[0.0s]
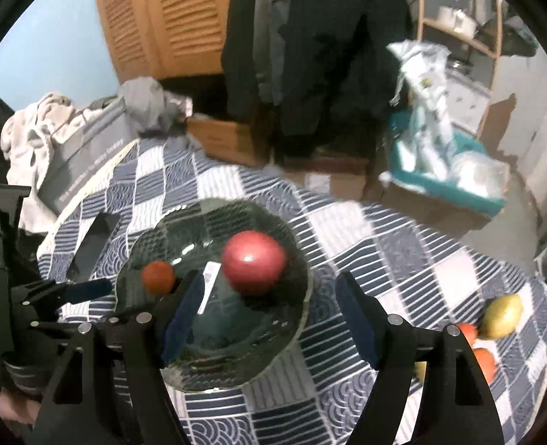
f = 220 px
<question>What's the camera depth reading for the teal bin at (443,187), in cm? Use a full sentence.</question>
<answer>In camera coordinates, the teal bin at (443,187) has a depth of 37.1cm.</answer>
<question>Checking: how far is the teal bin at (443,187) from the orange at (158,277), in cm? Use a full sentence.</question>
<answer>Measured point to point, the teal bin at (443,187) and the orange at (158,277) are 54.5cm apart.</answer>
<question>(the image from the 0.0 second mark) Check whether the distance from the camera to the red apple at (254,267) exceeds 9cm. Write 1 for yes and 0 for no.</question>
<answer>1</answer>
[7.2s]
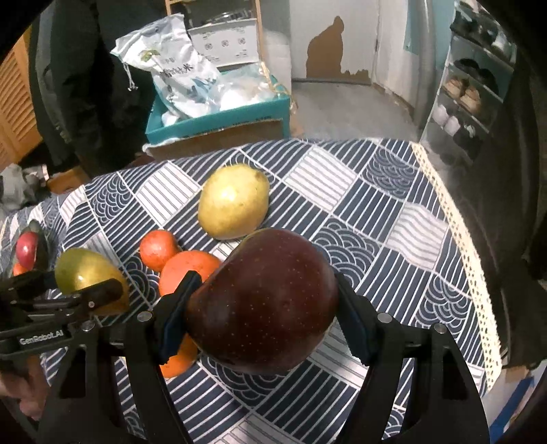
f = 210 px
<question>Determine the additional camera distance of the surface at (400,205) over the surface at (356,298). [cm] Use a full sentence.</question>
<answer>The distance from the camera to the surface at (400,205) exceeds that to the surface at (356,298) by 14.0cm.</answer>
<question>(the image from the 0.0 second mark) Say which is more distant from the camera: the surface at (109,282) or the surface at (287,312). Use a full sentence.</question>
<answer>Seen from the camera, of the surface at (109,282) and the surface at (287,312) the further one is the surface at (287,312).</answer>
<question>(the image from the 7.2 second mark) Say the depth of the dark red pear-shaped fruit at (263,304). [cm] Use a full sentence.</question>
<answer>The distance from the camera to the dark red pear-shaped fruit at (263,304) is 7.3cm.</answer>
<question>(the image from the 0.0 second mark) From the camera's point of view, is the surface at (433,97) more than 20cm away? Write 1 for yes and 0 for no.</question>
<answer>1</answer>
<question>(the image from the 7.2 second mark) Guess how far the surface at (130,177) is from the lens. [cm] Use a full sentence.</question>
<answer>Seen from the camera, the surface at (130,177) lies at a depth of 27.1cm.</answer>
